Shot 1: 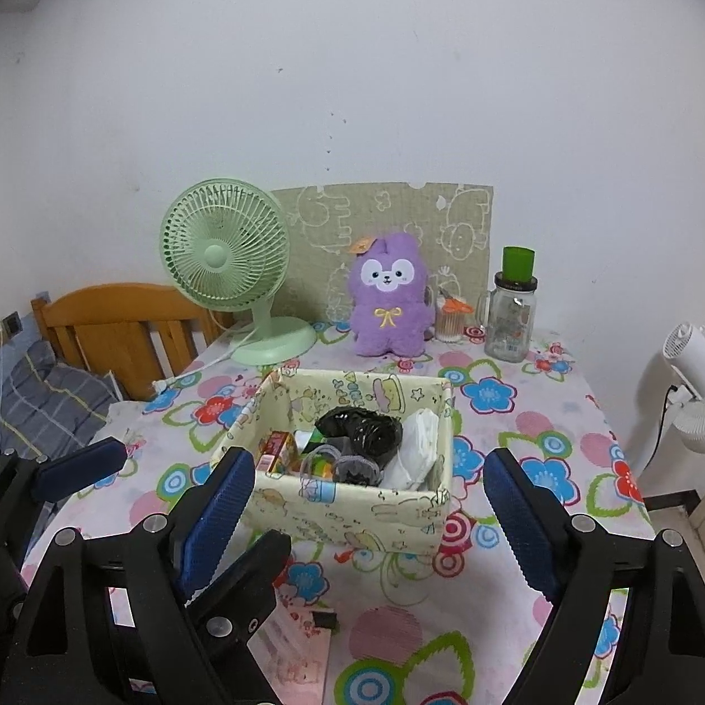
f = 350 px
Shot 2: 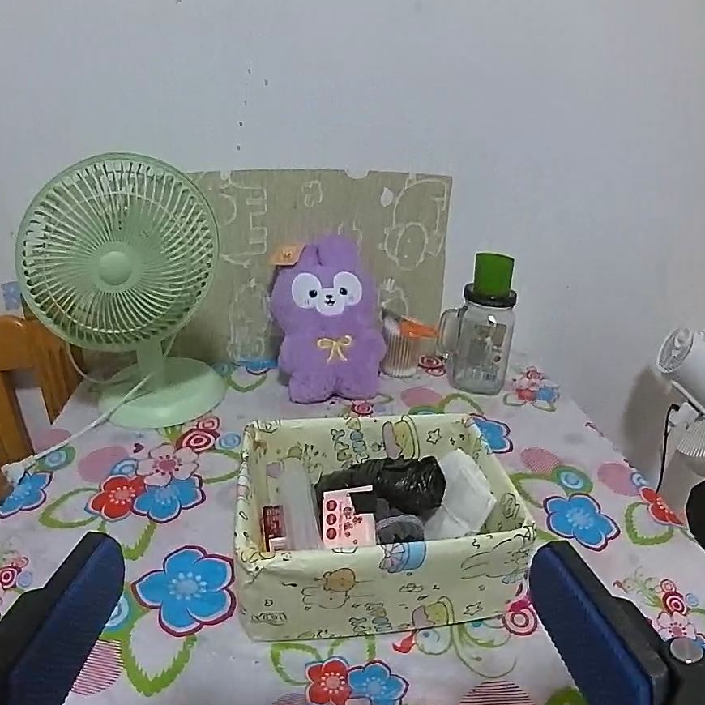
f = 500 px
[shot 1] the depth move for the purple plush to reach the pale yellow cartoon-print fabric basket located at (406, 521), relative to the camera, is closer
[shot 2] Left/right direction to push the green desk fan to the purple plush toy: right.
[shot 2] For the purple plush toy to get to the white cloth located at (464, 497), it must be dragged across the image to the right.
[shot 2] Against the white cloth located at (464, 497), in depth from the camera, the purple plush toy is farther.
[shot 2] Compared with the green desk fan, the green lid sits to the right in the photo.
